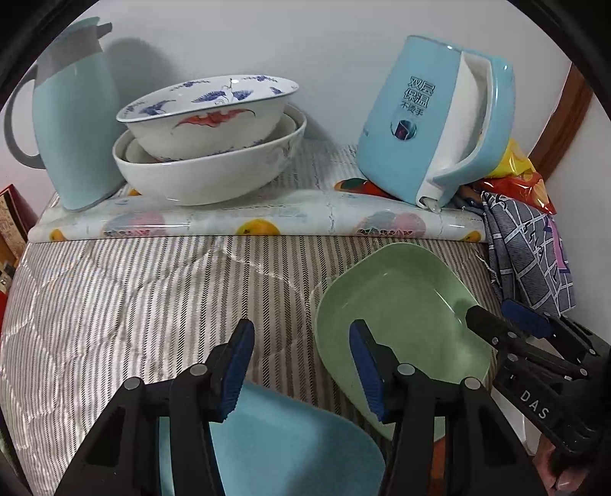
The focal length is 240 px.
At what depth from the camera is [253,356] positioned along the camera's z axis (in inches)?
6.03

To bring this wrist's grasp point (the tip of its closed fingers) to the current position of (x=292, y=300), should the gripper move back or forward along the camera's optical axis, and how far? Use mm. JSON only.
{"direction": "forward", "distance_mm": 48}

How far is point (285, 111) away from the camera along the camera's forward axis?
0.697 ft

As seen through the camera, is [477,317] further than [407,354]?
No

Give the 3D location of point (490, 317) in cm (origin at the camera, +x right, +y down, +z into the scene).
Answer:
(13.1, 3.6, 12.2)

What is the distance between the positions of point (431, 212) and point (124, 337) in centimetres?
31.2

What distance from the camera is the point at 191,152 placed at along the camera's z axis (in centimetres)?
14.7

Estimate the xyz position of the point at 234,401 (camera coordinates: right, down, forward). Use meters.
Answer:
(-0.025, 0.052, 0.076)

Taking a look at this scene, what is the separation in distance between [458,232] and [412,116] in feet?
0.445

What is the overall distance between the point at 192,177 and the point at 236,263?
7.8cm

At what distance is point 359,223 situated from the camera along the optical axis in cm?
20.2

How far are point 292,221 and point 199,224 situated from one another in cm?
8.1

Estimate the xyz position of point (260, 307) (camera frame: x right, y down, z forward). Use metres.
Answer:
(-0.031, 0.031, 0.172)

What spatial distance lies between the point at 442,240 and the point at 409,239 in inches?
2.00

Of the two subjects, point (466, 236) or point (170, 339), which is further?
point (466, 236)

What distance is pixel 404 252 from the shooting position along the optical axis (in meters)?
0.188

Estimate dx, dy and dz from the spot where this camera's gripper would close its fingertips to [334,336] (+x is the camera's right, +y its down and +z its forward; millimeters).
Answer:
(23, 16, 31)

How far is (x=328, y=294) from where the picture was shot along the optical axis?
0.155 meters

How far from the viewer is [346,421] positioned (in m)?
0.105

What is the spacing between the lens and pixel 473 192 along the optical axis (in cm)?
26.2

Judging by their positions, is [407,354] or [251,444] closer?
[251,444]

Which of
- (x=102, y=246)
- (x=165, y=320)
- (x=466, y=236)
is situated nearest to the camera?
(x=165, y=320)

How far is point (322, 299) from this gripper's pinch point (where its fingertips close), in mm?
27

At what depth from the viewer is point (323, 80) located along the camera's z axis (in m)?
0.244

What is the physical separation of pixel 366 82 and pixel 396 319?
31.1cm

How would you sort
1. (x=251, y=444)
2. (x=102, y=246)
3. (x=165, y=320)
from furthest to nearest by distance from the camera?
(x=102, y=246), (x=165, y=320), (x=251, y=444)

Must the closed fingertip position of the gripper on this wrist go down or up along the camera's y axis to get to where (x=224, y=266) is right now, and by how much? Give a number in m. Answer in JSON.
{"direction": "up", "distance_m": 0.034}
